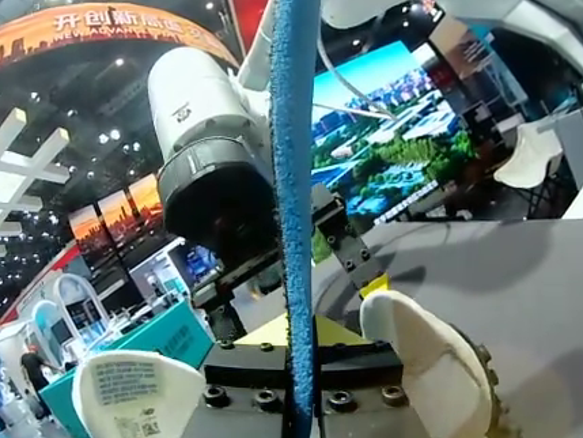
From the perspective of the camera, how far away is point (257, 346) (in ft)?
0.294

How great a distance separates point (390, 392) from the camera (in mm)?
67

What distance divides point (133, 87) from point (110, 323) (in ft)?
15.021

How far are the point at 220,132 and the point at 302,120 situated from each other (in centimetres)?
18.2

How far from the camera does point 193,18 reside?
12.984 feet

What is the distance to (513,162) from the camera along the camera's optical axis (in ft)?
4.794

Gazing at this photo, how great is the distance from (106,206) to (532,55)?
24.989ft

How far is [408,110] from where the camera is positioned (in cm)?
226.8

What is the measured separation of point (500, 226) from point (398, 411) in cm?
38.9

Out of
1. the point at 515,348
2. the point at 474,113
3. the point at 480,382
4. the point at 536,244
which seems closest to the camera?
the point at 480,382

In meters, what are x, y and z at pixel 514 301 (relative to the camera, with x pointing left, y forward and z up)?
(-0.196, 0.192, -0.076)

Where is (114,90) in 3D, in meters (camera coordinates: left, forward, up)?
(3.384, 4.281, 2.353)

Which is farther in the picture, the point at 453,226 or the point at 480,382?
the point at 453,226

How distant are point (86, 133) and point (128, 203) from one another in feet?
6.772

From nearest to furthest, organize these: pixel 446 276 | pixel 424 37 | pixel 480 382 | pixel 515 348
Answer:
pixel 480 382
pixel 515 348
pixel 446 276
pixel 424 37

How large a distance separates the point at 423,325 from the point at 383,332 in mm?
20

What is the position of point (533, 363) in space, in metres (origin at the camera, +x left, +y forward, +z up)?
(-0.156, 0.121, -0.099)

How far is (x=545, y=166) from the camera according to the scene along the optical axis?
45.76 inches

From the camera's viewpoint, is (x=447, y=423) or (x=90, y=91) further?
(x=90, y=91)

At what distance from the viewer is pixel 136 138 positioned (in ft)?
18.743

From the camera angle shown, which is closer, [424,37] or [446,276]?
[446,276]

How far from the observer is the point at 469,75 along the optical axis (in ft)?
12.675

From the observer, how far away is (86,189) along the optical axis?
5.691 metres
